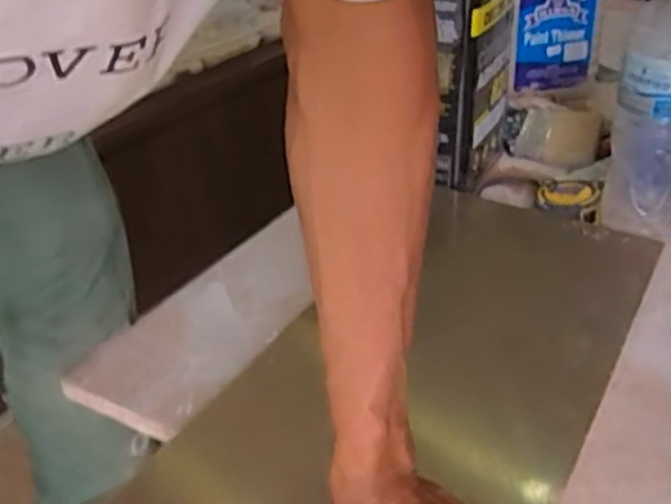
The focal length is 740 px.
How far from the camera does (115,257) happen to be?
2.012ft

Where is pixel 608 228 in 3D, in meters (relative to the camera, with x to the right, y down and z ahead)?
(0.263, -0.022, 0.697)

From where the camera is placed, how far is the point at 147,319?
2.129 ft

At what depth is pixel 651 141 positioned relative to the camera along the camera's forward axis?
0.652 metres

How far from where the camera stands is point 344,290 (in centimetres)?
37.7

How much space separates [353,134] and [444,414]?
0.257 meters

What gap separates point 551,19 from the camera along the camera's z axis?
0.986 metres

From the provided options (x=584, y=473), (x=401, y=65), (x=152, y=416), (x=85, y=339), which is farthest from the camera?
(x=85, y=339)

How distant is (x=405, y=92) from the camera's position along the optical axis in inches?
13.50

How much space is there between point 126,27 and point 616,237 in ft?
1.794

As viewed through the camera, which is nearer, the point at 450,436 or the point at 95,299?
the point at 450,436

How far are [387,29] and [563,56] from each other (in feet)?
2.520

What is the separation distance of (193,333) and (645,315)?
15.02 inches

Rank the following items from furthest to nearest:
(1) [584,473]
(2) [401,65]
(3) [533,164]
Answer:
(3) [533,164] > (1) [584,473] > (2) [401,65]

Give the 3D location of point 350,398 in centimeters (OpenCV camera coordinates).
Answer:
(0.9, 7.8, 39.2)

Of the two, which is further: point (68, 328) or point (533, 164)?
point (533, 164)

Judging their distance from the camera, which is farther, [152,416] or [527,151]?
[527,151]

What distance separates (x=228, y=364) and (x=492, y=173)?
0.429m

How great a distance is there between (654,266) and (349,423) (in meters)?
0.393

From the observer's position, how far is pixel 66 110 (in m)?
0.308

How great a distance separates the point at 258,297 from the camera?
0.655m

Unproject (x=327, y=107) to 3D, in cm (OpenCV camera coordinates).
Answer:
(-0.3, -6.8, 35.2)

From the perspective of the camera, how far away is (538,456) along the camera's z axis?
18.84 inches
